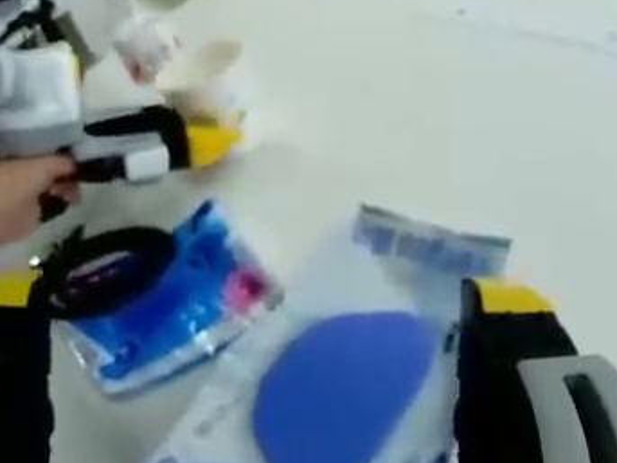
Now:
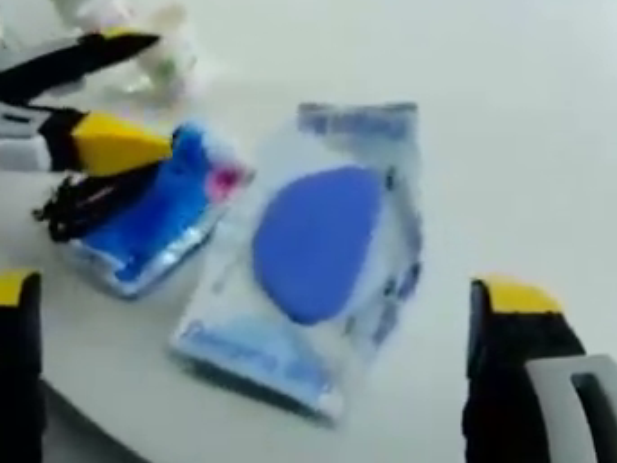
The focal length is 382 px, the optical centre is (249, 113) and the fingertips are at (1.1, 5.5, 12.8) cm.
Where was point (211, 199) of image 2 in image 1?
[230, 305]
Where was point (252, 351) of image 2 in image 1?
out of view
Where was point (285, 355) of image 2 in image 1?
out of view
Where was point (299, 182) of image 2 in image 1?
[335, 321]
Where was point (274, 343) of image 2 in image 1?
out of view
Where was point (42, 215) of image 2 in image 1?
[40, 268]
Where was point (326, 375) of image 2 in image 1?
out of view
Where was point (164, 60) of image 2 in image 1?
[204, 111]
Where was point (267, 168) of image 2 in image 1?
[298, 293]
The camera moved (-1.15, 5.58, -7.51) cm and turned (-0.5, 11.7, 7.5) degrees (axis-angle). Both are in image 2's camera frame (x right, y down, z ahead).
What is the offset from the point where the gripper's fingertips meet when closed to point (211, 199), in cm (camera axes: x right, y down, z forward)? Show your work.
Same point in image 1: (230, 305)
Lens distortion: too large to triangulate
Estimated depth ~ 28.3 cm
Right of the camera ~ -2.9 cm
Down from the camera ~ 6.5 cm
Offset = (right, down, depth) - fingertips = (-2.9, 6.5, 28.3) - (1.1, 5.5, 12.8) = (-4.0, 1.0, 15.5) cm
If I closed now, would that point be between the fingertips? no
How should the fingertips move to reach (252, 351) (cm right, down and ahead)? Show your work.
Same point in image 1: out of view, so can't triangulate
Estimated depth ~ 17.6 cm
Right of the camera ~ 0.2 cm
Down from the camera ~ 12.8 cm
Offset = (right, down, depth) - fingertips = (0.2, 12.8, 17.6) - (1.1, 5.5, 12.8) = (-0.9, 7.3, 4.8) cm
If I closed now, would that point be between the fingertips? no
